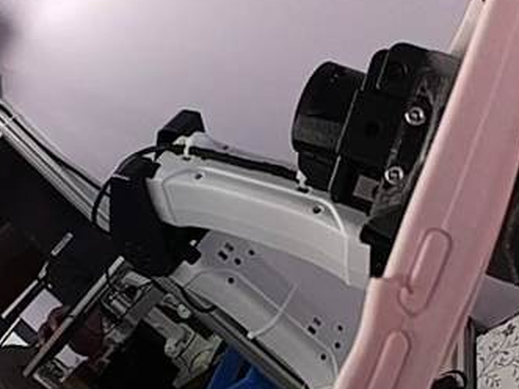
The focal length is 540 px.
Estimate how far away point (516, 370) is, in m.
0.547
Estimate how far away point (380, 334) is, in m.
0.068
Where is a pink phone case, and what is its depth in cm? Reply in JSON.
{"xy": [419, 305], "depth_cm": 6.8}
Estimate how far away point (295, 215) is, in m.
0.341
